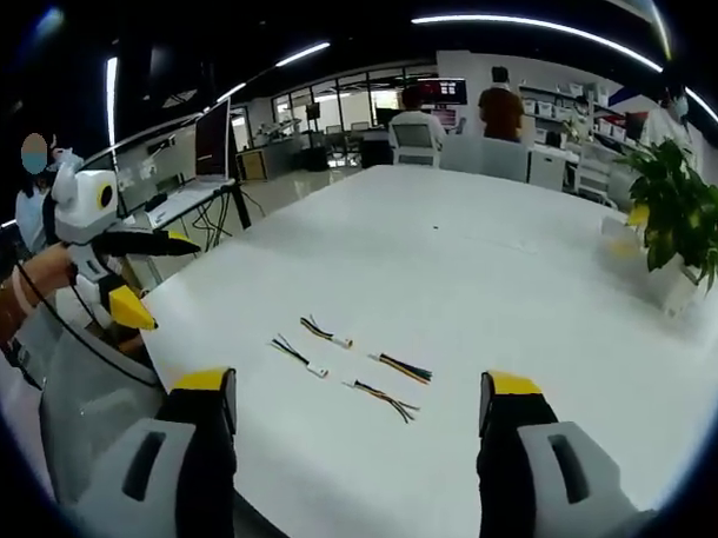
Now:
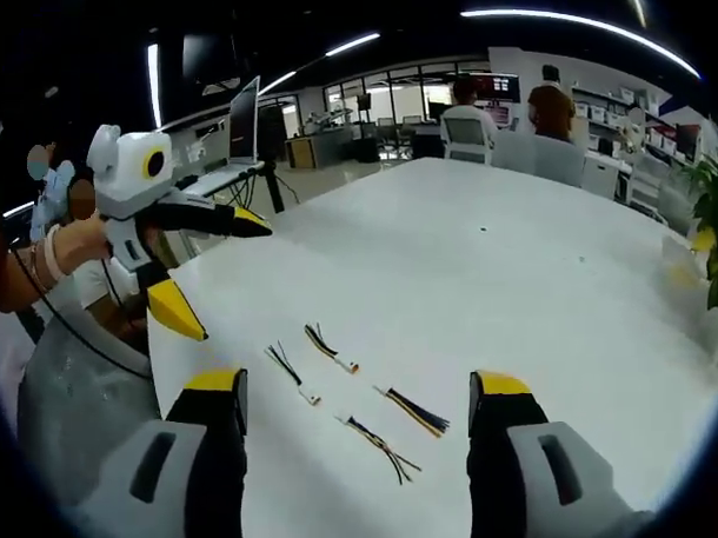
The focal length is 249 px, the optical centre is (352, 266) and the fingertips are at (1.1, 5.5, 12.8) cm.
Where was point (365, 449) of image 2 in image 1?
[372, 401]
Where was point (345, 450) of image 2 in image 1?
[356, 405]
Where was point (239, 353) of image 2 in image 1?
[243, 349]
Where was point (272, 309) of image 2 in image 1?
[266, 308]
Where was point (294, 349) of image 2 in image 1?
[296, 337]
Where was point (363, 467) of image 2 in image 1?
[374, 416]
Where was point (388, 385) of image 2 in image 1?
[379, 352]
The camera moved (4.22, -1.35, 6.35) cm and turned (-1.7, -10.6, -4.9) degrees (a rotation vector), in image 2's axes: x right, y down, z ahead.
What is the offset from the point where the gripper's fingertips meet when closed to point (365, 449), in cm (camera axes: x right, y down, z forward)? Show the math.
Same point in image 1: (372, 401)
Lens distortion: too large to triangulate
Depth ≈ 16.8 cm
Right of the camera ≈ 1.1 cm
Down from the camera ≈ 15.4 cm
From the fingertips = (right, down, depth) - fingertips = (1.1, 15.4, 16.8) - (1.1, 5.5, 12.8) = (0.0, 9.9, 4.0) cm
Between the fingers? no
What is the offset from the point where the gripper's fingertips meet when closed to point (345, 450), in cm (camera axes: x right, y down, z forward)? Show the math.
Same point in image 1: (356, 405)
Lens distortion: too large to triangulate
Depth ≈ 16.9 cm
Right of the camera ≈ -0.6 cm
Down from the camera ≈ 15.6 cm
From the fingertips = (right, down, depth) - fingertips = (-0.6, 15.6, 16.9) - (1.1, 5.5, 12.8) = (-1.7, 10.1, 4.1) cm
Between the fingers? no
